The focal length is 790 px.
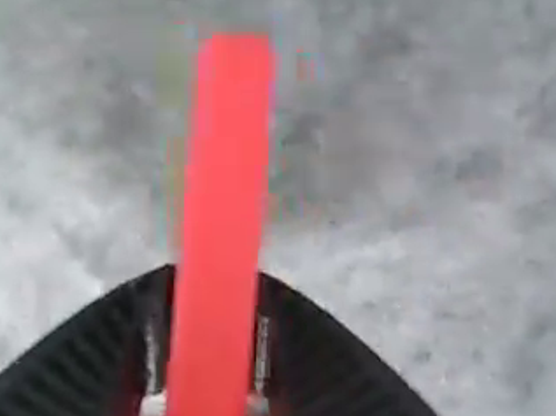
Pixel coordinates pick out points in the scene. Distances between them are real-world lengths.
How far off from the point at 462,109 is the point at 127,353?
61 mm

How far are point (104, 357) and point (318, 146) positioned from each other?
0.151 ft

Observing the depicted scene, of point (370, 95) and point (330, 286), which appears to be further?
point (330, 286)

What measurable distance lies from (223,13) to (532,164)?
5.5 cm

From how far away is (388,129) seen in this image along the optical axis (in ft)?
0.40

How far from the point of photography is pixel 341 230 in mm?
133

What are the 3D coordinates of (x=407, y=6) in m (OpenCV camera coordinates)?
(0.019, -0.029, 0.112)

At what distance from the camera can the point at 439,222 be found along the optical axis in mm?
133

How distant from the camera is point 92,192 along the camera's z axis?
0.13m

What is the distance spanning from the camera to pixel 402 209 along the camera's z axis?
0.430 ft

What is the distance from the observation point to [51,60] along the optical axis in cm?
11.5

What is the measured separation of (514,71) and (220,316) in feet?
0.19

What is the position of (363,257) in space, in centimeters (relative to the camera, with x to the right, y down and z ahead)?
(1.5, 0.8, 13.6)

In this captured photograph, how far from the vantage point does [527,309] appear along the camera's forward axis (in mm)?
143

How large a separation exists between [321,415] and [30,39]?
66mm

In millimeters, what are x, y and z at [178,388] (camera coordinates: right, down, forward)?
(-13, 23, 102)

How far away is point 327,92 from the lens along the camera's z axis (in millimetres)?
119

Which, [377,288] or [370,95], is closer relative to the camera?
[370,95]

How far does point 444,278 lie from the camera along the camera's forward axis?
0.457ft

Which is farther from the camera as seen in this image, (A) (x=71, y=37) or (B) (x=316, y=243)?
(B) (x=316, y=243)
